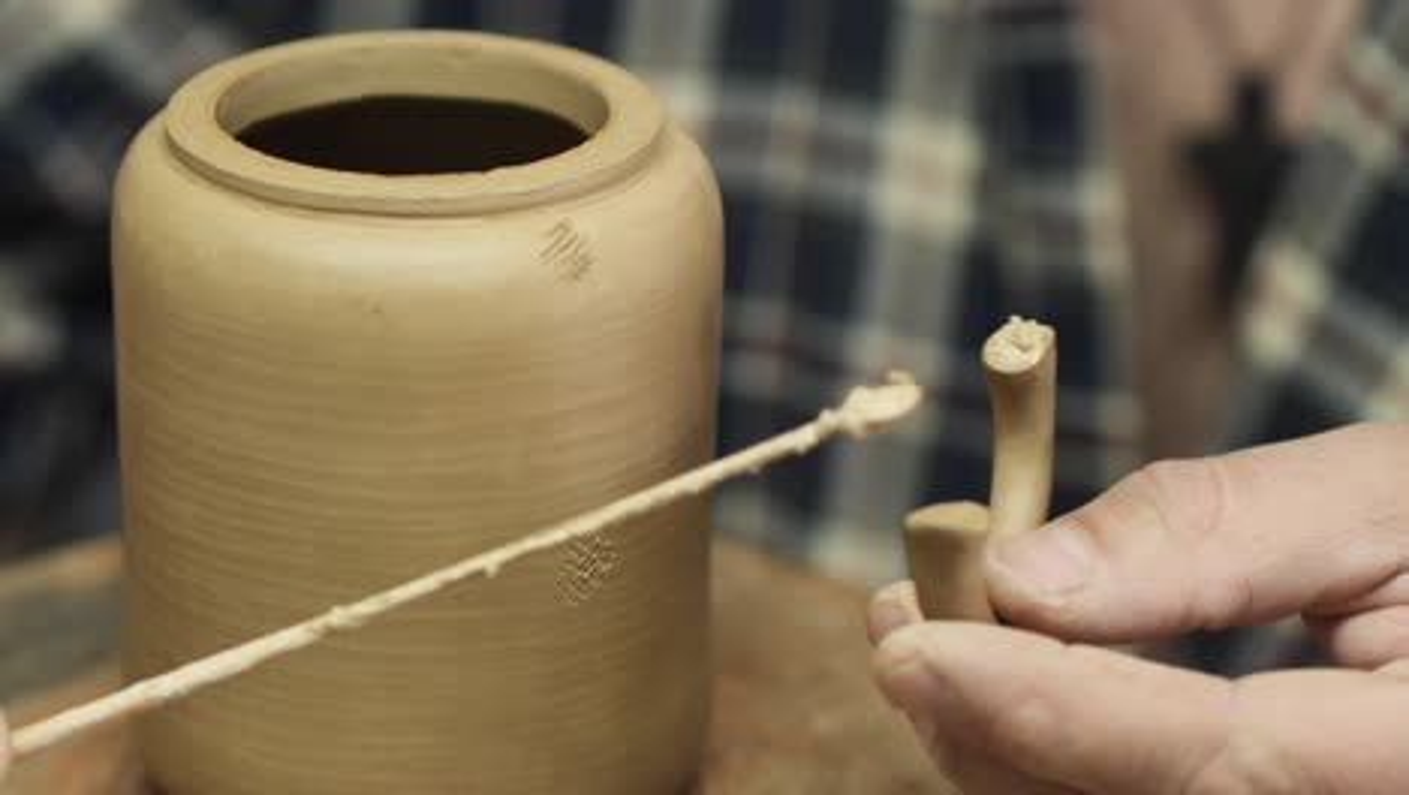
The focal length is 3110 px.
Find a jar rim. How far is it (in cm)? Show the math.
Position in the image: (416, 73)
Opposite edges: (164, 115), (657, 115)
Apparent span = 657 − 164 = 493 px
True span ≈ 8.5 cm
Depth = focal length × true span / apparent span = 3110 × 8.5 / 493 = 53.6 cm
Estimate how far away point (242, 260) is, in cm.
48.7
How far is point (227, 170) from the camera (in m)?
0.494
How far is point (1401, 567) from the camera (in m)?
0.544
